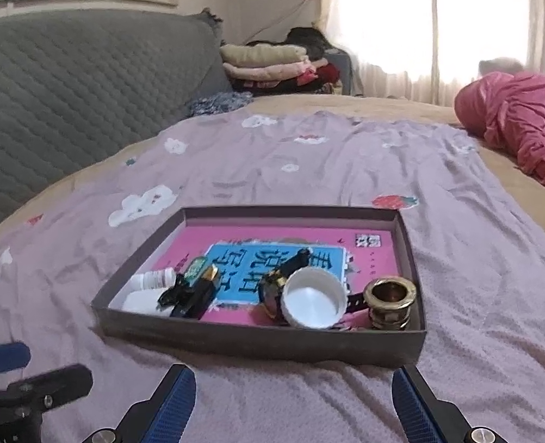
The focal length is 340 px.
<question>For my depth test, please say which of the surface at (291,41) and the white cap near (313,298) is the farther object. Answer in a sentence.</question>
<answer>The surface at (291,41) is further.</answer>
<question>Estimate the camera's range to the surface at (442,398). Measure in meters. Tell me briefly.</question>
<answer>Roughly 0.194m.</answer>
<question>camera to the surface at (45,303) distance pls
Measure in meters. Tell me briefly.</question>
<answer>Looks like 0.345m.</answer>
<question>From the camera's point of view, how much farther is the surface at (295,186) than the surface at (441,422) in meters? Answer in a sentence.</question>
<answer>Depth difference is 0.522m.</answer>
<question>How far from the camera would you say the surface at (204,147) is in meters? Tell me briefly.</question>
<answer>Somewhere near 0.852m.</answer>
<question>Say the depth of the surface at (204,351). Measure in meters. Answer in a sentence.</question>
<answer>The depth is 0.271m.</answer>
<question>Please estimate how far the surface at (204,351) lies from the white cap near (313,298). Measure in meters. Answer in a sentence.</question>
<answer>My estimate is 0.107m.</answer>
